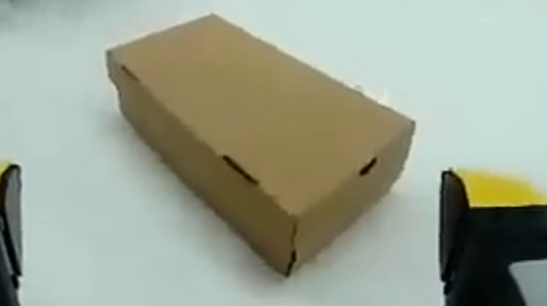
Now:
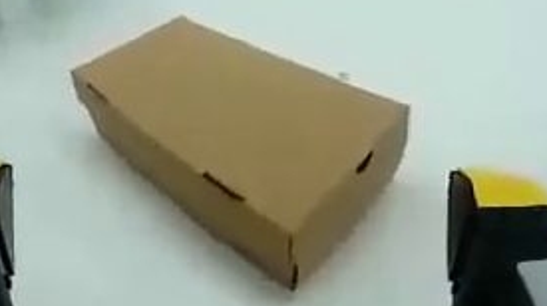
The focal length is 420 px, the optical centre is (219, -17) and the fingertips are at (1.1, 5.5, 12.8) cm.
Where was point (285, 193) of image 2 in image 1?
[296, 182]
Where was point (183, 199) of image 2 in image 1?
[197, 182]
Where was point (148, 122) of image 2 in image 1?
[175, 105]
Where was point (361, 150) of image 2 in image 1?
[366, 155]
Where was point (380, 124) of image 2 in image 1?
[386, 135]
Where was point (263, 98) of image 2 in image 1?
[284, 97]
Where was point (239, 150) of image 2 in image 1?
[258, 139]
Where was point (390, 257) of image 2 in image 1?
[383, 259]
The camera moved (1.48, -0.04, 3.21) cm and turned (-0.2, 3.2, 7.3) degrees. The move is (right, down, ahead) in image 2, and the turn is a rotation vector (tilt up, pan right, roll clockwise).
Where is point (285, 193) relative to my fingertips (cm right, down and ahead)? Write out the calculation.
Same point in image 1: (296, 182)
Lens distortion: large, but it has little effect on this depth
Corrected for the turn = (296, 182) rotated by (0.2, -3.2, -7.3) degrees = (296, 168)
Parallax in y = 168 − 193 = -25 px
Pixels from centre = 168 − (-17) = 185 px
Depth = (focal length × move down − pixels from centre × move ahead) / parallax = (420 × (-0.04) − 185 × 3.21) / (-25) = (-16.8 − 593.85) / (-25) = -610.65 / (-25) = 24.4 cm
Right of the camera ≈ 4.3 cm
Down from the camera ≈ 13.5 cm
Offset = (right, down, depth) − fingertips = (4.3, 13.5, 24.4) − (1.1, 5.5, 12.8) = (3.2, 8.0, 11.6) cm
Between the fingers? no
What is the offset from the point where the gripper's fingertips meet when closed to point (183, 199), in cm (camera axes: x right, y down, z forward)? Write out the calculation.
Same point in image 1: (197, 182)
Lens distortion: too large to triangulate
Estimated depth ≈ 31.8 cm
Right of the camera ≈ -3.0 cm
Down from the camera ≈ 18.2 cm
Offset = (right, down, depth) − fingertips = (-3.0, 18.2, 31.8) − (1.1, 5.5, 12.8) = (-4.1, 12.7, 19.0) cm
Between the fingers? no
